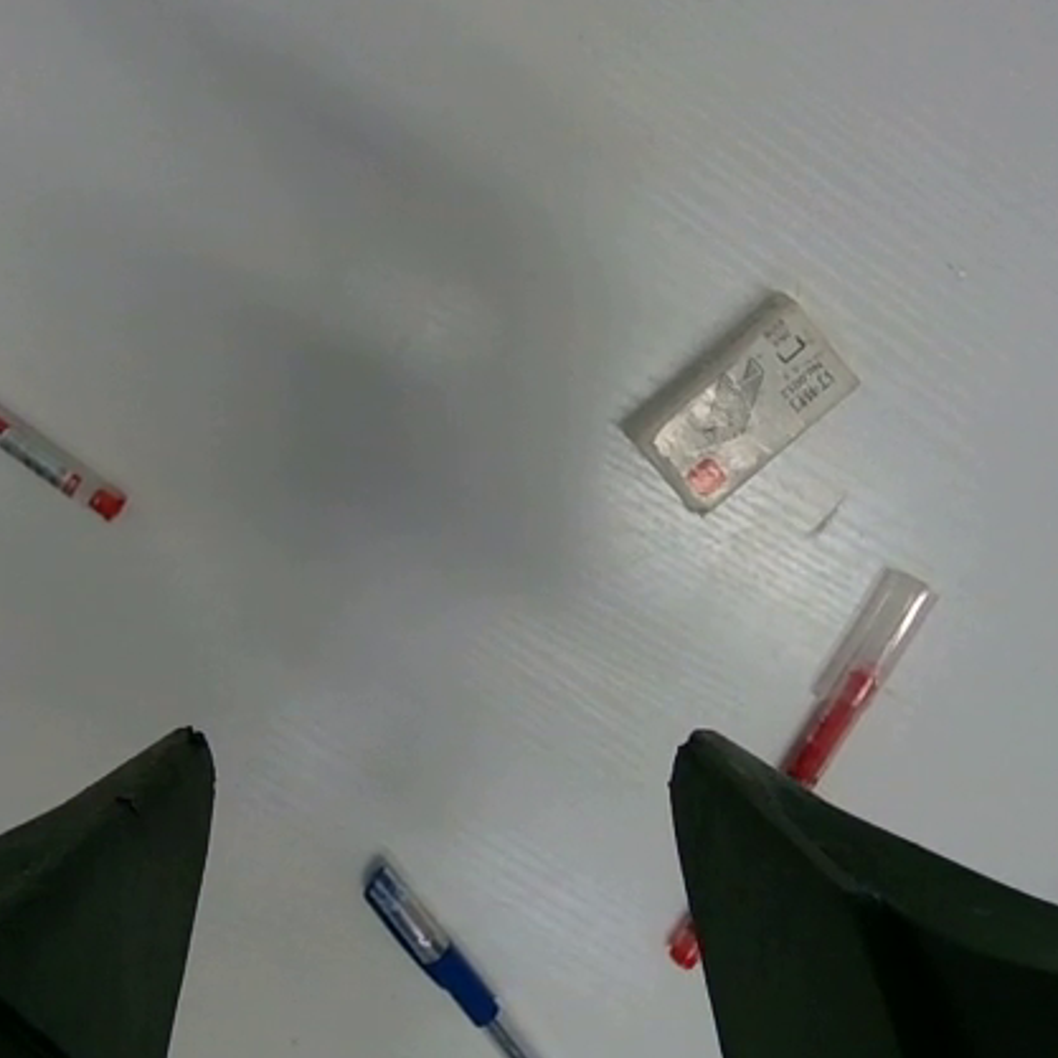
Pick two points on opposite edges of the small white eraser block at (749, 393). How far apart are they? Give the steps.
Physical size ≈ 5.4 cm
Edge pixels: (661, 470), (820, 332)
Size in the image = sqrt((820 - 661)^2 + (470 - 332)^2) = 211 px
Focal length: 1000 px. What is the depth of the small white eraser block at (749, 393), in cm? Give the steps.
Distance = focal length * physical size / size in the image = 1000 * 5.4 / 211 = 25.6 cm
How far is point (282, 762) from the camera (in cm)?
31.5
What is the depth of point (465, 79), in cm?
25.8
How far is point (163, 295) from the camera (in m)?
0.276
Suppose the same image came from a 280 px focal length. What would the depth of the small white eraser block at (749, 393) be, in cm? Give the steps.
Distance = focal length * physical size / size in the image = 280 * 5.4 / 211 = 7.2 cm
